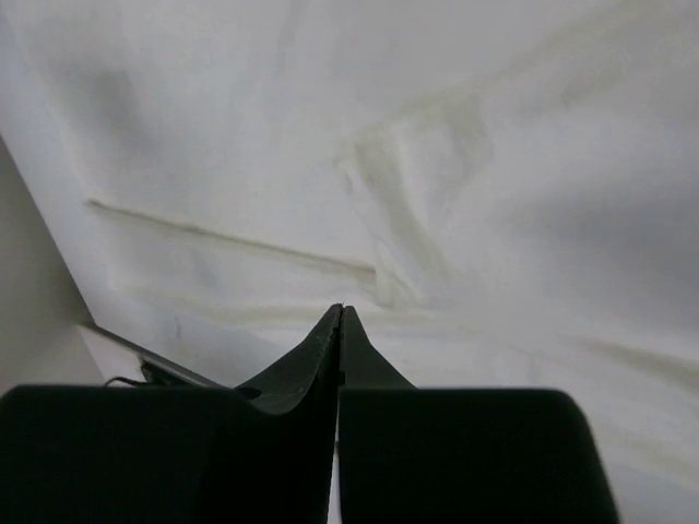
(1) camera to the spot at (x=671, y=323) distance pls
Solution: About 19.2 centimetres.
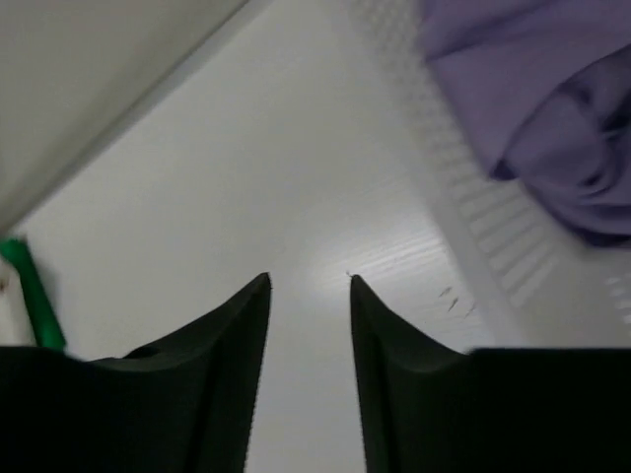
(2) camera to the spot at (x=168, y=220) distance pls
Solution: About 45.6 centimetres.
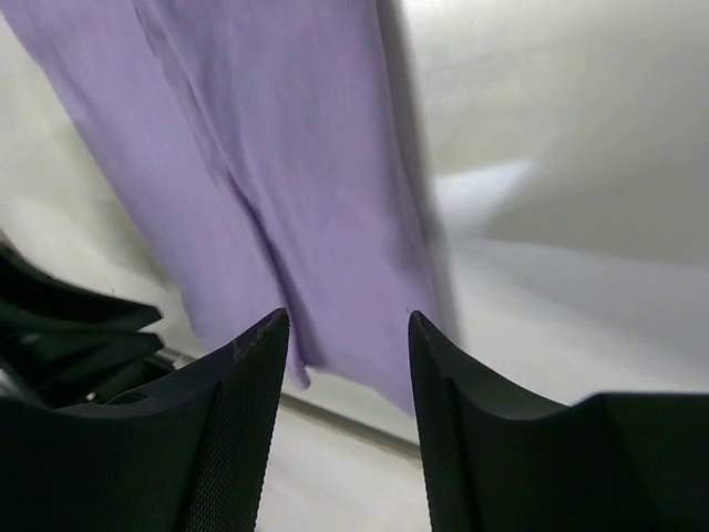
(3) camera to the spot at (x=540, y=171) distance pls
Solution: About 13.1 centimetres.
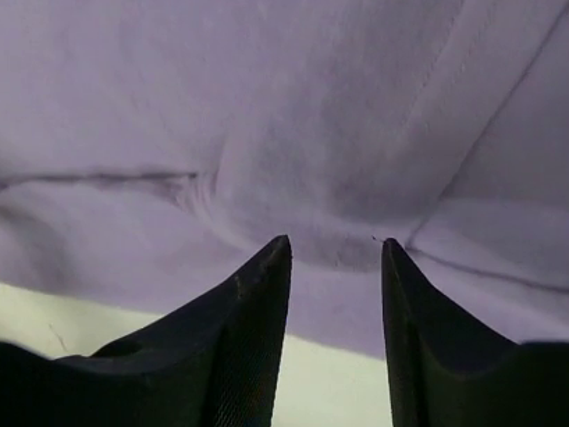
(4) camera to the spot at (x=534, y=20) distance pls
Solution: About 11.0 centimetres.
